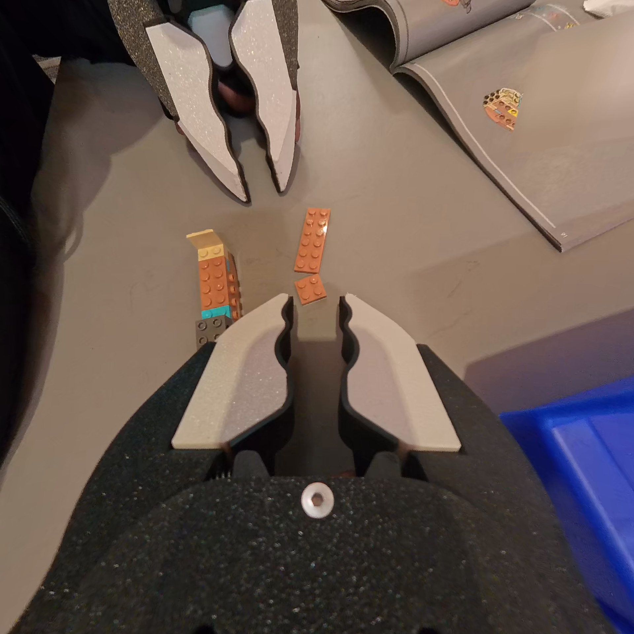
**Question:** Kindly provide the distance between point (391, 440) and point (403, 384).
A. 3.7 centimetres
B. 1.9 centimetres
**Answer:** B

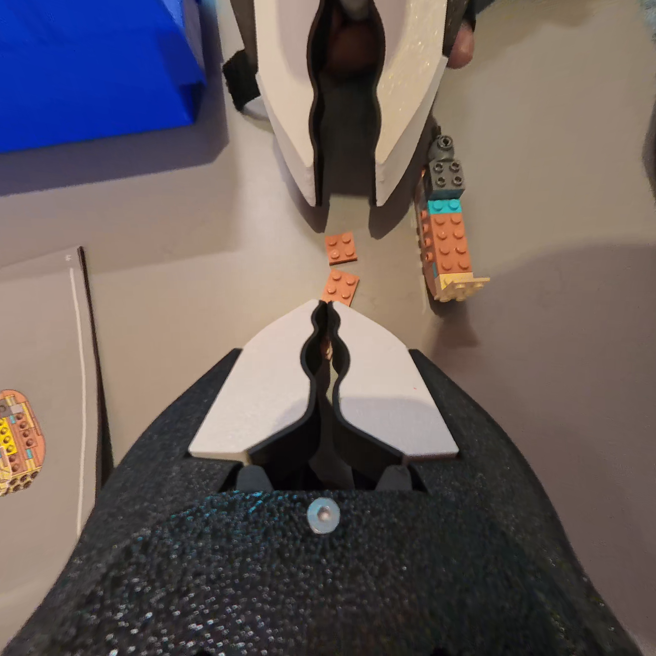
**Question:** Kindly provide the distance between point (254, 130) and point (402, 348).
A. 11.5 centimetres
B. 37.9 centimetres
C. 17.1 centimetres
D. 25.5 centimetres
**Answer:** C

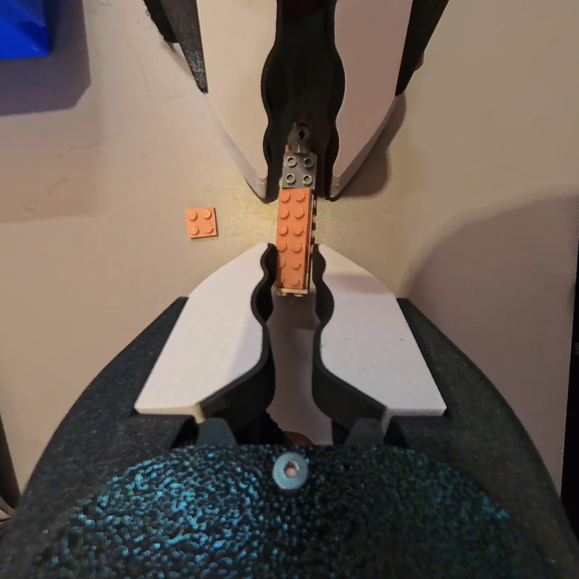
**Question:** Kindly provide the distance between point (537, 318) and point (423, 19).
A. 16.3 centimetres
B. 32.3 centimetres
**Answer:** A

